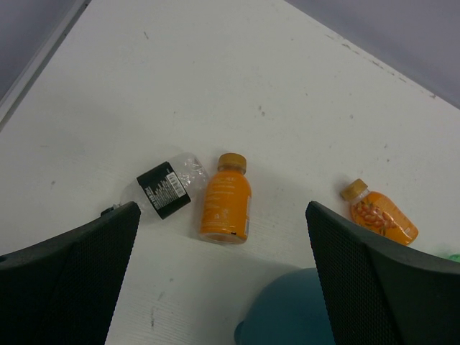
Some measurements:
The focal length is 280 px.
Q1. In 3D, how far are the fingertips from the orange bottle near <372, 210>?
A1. 353 millimetres

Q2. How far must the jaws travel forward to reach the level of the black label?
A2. 128 millimetres

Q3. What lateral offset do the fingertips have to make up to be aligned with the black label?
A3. left: 76 millimetres

